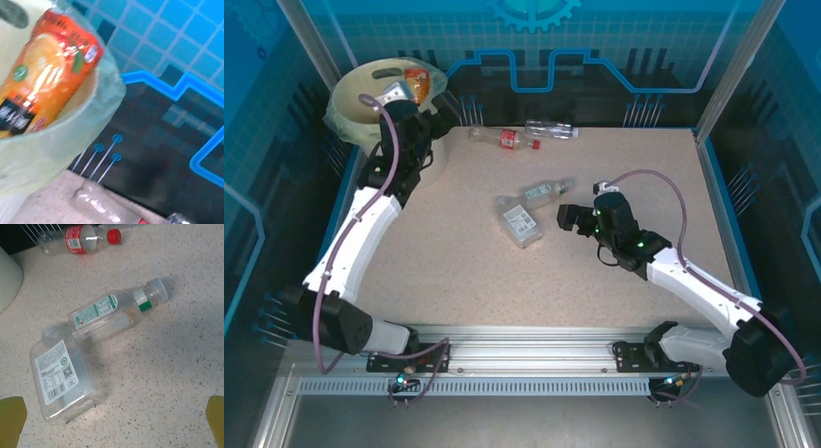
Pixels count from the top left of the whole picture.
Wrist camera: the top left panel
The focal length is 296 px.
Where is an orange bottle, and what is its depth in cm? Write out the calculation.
Location: (38, 76)
Endpoints: (12, 68), (66, 103)
Span in the image = sqrt((66 - 12)**2 + (103 - 68)**2) = 64 px
Real span ~ 5.3 cm
Distance = focal length * real span / span in the image = 296 * 5.3 / 64 = 24.5 cm
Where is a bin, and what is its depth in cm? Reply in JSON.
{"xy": [27, 160], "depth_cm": 21.1}
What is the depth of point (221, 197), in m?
0.572
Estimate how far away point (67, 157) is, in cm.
24.6
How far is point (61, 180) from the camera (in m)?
0.545
